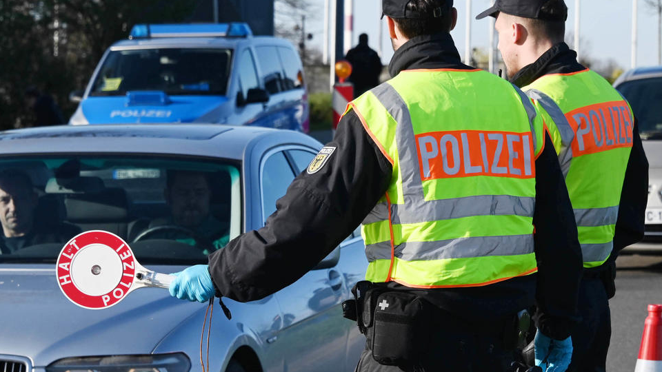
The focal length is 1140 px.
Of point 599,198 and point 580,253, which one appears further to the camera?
point 599,198

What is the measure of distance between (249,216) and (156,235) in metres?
0.38

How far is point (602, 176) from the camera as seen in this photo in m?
3.71

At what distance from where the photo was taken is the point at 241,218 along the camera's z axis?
437 cm

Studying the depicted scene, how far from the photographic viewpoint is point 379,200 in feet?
9.12

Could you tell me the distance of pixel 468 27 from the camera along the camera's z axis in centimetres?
3957

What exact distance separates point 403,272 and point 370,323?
0.54 ft

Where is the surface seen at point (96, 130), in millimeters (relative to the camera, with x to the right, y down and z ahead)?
(-1020, -241, 4940)

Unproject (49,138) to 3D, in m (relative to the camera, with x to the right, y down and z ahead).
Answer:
(-1.19, -0.20, 4.82)

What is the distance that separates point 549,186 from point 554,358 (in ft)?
2.01

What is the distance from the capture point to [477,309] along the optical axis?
277 centimetres

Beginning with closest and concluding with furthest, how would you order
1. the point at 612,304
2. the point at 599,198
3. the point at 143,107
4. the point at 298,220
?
the point at 298,220 → the point at 599,198 → the point at 612,304 → the point at 143,107

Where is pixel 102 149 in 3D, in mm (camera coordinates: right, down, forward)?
(-929, -150, 4620)

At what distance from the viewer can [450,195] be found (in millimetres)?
2754

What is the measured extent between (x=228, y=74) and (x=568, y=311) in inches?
378

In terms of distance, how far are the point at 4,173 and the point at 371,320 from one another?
95.7 inches

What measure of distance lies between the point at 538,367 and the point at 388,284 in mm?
486

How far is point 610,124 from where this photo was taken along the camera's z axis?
3776 millimetres

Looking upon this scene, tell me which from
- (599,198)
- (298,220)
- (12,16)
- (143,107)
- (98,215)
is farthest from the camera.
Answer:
(12,16)

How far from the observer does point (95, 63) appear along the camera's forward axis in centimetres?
2302

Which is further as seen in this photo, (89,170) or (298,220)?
(89,170)

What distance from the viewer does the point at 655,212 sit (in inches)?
351

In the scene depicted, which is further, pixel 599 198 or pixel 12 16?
pixel 12 16
